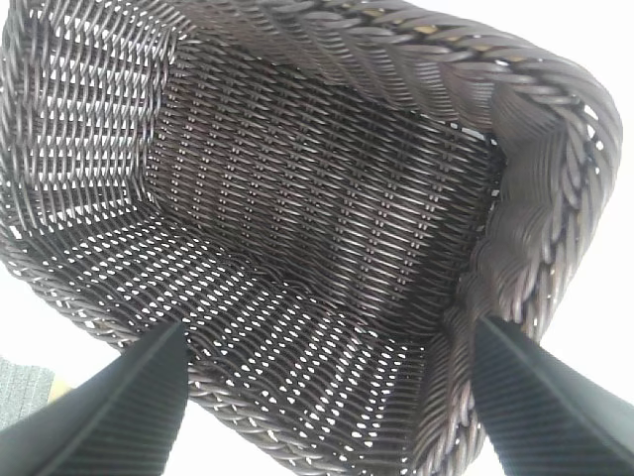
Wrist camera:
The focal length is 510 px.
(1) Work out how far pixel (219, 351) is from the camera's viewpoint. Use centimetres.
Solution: 26.0 cm.
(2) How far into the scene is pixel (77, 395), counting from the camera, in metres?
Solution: 0.087 m.
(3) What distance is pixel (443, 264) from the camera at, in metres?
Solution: 0.286 m.
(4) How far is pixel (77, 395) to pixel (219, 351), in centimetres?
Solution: 17.7 cm.
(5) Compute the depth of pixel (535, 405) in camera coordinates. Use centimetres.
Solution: 9.1 cm.
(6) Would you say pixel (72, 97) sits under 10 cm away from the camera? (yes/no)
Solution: No.
